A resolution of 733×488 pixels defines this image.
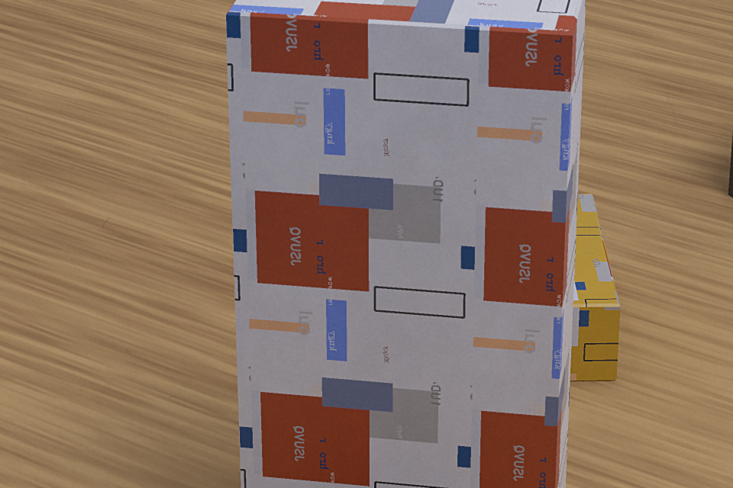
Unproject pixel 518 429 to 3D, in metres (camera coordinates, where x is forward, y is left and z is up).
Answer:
(0.597, -0.039, -0.048)

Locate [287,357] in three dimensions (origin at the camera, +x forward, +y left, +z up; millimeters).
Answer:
(599, 21, -30)

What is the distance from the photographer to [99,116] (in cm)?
93.5

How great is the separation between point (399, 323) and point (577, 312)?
149 millimetres

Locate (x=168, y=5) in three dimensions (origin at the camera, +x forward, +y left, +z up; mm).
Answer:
(1050, 91, 109)

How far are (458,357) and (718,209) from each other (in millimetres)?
288

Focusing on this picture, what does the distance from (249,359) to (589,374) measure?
6.69 inches

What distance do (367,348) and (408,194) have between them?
4.6cm

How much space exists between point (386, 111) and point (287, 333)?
0.07 m

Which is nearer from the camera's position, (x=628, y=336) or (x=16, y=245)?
(x=628, y=336)

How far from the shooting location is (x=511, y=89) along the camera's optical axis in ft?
1.82

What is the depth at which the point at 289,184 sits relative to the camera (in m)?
0.58

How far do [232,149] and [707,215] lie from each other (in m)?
0.32

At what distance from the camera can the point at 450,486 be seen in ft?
2.00

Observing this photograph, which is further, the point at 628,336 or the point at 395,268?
the point at 628,336

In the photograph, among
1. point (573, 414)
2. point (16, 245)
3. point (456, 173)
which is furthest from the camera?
point (16, 245)

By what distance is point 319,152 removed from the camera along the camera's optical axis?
57.1 cm

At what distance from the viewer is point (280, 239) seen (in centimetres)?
58.4

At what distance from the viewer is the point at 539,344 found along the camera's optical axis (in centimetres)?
58.5

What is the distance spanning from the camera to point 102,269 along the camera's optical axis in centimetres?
81.1

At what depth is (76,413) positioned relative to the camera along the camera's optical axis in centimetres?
72.2

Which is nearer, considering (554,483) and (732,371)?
(554,483)

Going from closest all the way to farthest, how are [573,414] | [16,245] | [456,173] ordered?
[456,173] < [573,414] < [16,245]
